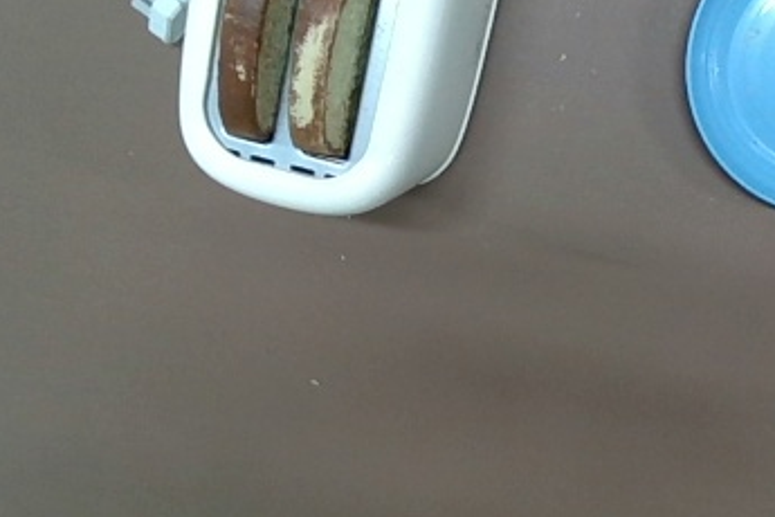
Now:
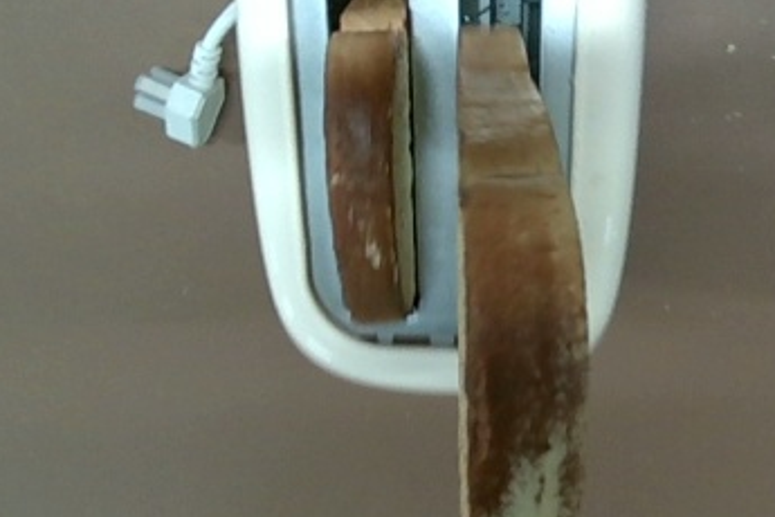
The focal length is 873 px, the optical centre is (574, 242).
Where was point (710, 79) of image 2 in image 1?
[546, 77]
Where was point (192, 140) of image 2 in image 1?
[164, 36]
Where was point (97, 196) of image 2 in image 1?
[87, 68]
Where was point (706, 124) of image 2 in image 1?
[538, 110]
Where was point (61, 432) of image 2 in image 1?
[6, 249]
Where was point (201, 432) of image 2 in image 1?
[113, 272]
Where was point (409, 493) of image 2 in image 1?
[263, 359]
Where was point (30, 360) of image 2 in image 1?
out of view
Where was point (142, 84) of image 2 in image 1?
out of view
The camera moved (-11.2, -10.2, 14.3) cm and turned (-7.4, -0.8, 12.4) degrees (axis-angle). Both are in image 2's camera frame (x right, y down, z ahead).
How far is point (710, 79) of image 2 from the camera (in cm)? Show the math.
Match in image 1: (546, 77)
Lens distortion: small
With the camera's turn undone = (546, 77) rotated by (7.4, 0.8, -12.4) degrees = (509, -33)
Parallax in x = 509 - 710 = -201 px
Pixels from centre = 509 - 574 = -65 px
Depth = (focal length * move right - pixels from centre * move ahead) / parallax = (873 * (-11.2) - (-65) * 14.3) / (-201) = (-9777.6 - (-929.5)) / (-201) = -8848.1 / (-201) = 44.0 cm
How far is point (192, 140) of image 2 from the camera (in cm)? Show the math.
Match in image 1: (164, 36)
Lens distortion: small
With the camera's turn undone = (164, 36) rotated by (7.4, 0.8, -12.4) degrees = (118, 11)
Parallax in y = 11 - 140 = -129 px
Pixels from centre = 11 - 242 = -231 px
Depth = (focal length * move down - pixels from centre * move ahead) / parallax = (873 * (-10.2) - (-231) * 14.3) / (-129) = (-8904.6 - (-3303.3)) / (-129) = -5601.3 / (-129) = 43.4 cm
